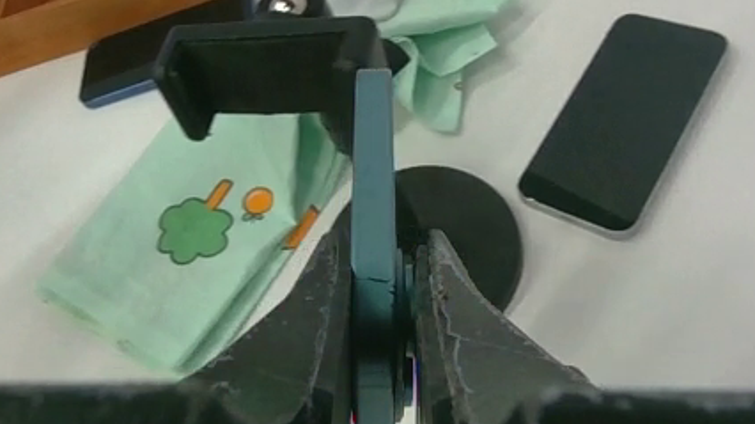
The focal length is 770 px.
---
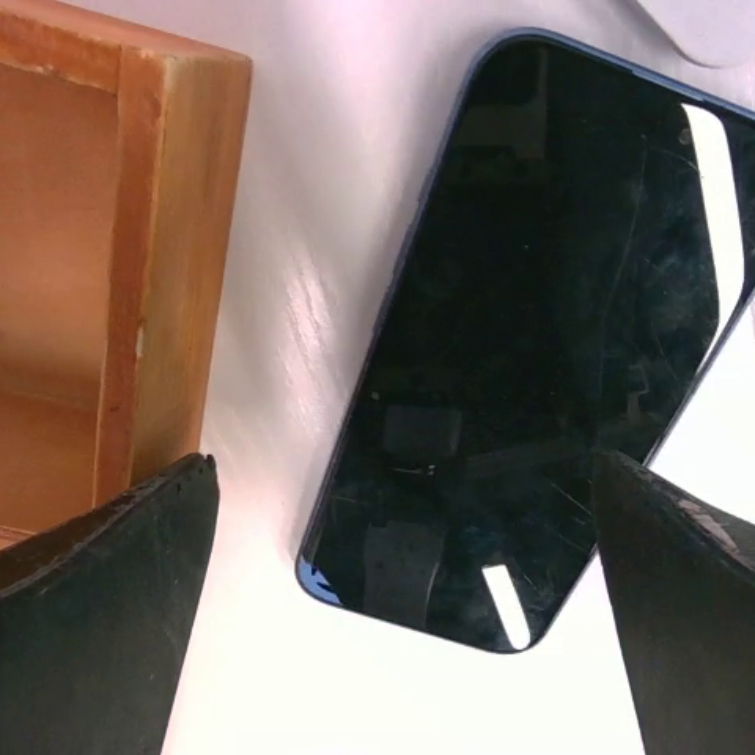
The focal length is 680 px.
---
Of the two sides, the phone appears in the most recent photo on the right.
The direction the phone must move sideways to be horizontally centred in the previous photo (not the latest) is left.
